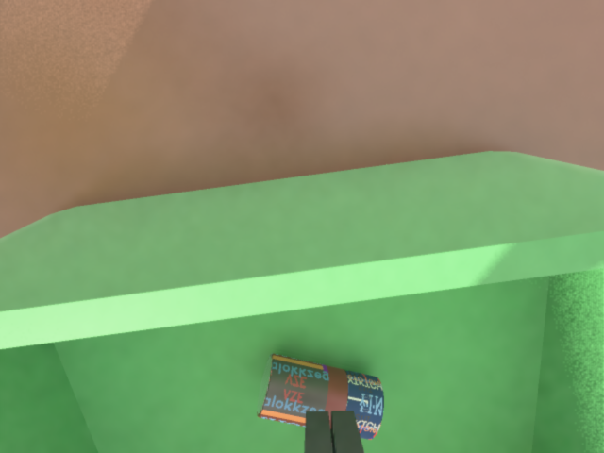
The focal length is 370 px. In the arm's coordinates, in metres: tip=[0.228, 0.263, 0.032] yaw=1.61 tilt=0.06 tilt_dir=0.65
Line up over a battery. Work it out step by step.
Battery: at (318, 392)
Spot straight below the gripper: (319, 350)
Error right in the picture ≈ -0.002 m
Error up in the picture ≈ -0.004 m
Picture right, in the arm's axes = (cos(yaw), sin(yaw)) = (cos(1.61), sin(1.61)) = (-0.039, 0.999)
Picture up, in the arm's axes = (-sin(yaw), cos(yaw)) = (-0.999, -0.039)
Move = error right * picture right + error up * picture up = -0.002 * (-0.039, 0.999) + (-0.004) * (-0.999, -0.039) = (0.004, -0.002) m
Goal = tip + move = (0.228, 0.263) + (0.004, -0.002) = (0.232, 0.261) m
Distance to move = sqrt(0.004^2 + (-0.002)^2) = 0.004 m
Already lined up (within 0.02 m)? 0.004 < 0.02, so yes
